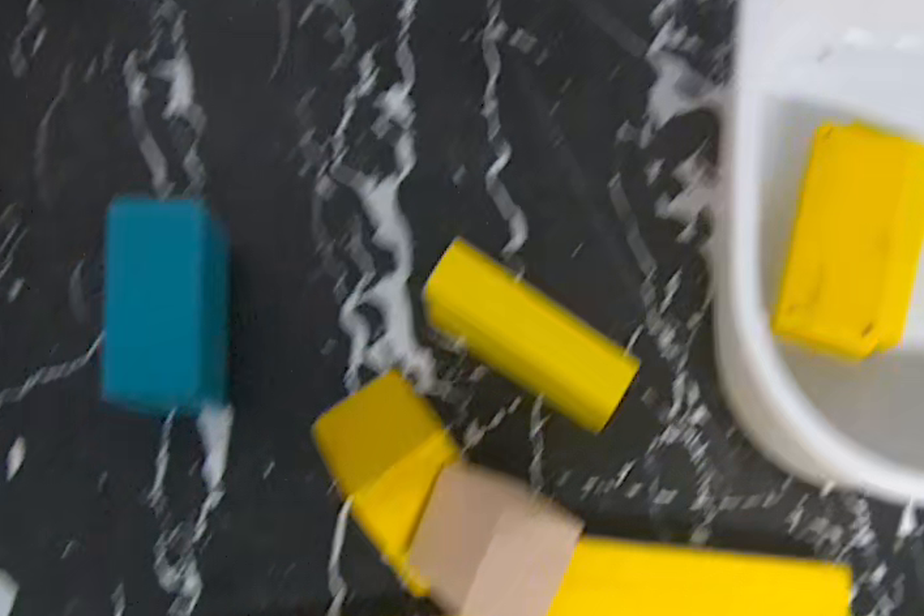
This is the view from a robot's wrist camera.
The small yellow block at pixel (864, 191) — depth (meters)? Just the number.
0.247

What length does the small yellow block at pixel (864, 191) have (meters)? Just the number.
0.063

